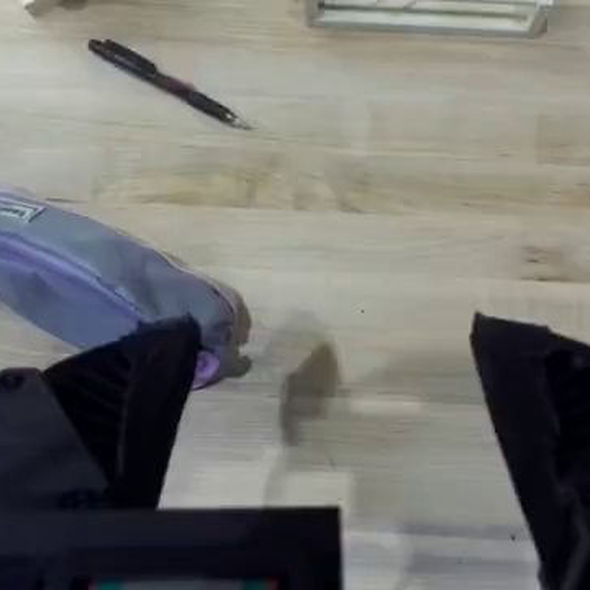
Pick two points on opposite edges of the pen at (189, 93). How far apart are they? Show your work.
True size ~ 14.4 cm
Endpoints: (90, 41), (250, 125)
Apparent size = sqrt((250 - 90)**2 + (125 - 41)**2) = 181 px
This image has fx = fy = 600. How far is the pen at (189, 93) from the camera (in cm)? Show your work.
Depth = focal length * true size / apparent size = 600 * 14.4 / 181 = 47.7 cm
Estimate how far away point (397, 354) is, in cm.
42.8
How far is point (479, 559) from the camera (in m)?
0.402
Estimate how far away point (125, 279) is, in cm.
34.7
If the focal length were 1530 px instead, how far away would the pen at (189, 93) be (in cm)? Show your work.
Depth = focal length * true size / apparent size = 1530 * 14.4 / 181 = 121.7 cm
